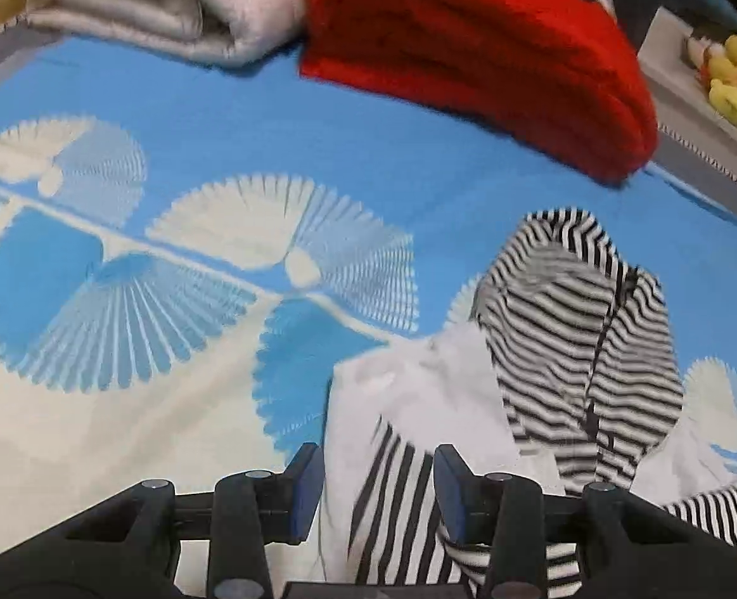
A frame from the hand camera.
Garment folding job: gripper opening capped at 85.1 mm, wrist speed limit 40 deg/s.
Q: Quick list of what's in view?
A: A striped hooded garment, a folded red cloth, a folded pale cloth, a patterned sheet, some yellowish items in the top right corner and the gripper's two jaws.
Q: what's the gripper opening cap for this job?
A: The gripper opening is capped at 85.1 mm.
Q: how far is it the small black-and-white striped garment seen at (572, 355) to the folded red blanket seen at (476, 51)
A: 41.5 cm
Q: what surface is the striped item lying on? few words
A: A blue and cream patterned sheet
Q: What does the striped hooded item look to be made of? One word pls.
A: Fabric
Q: Let me know the depth of point (563, 521).
A: 8.4 cm
Q: Estimate the distance between the camera and the folded red blanket seen at (476, 51).
A: 56.1 cm
